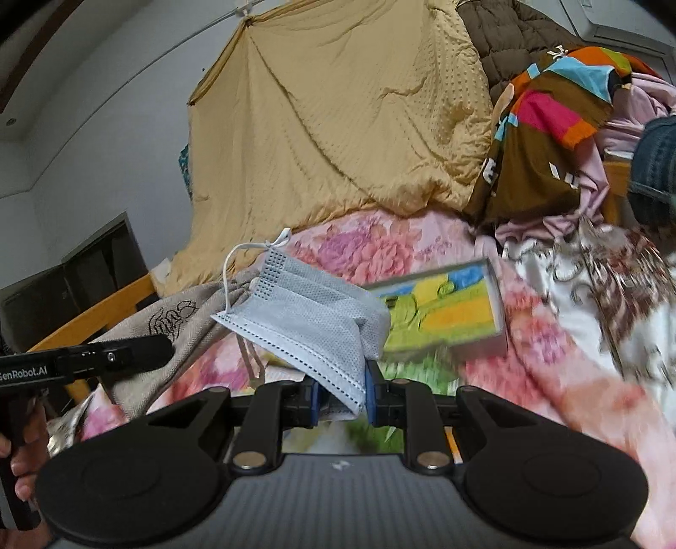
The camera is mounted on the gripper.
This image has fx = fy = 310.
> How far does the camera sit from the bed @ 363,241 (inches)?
30.4 inches
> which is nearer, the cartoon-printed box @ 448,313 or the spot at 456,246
The cartoon-printed box @ 448,313
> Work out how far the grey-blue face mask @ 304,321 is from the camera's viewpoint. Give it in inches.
5.4 inches
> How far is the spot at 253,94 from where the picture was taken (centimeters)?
100.5 centimeters
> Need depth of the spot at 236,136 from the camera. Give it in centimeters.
110.7 centimeters
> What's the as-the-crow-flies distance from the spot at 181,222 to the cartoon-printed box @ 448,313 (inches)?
55.4 inches
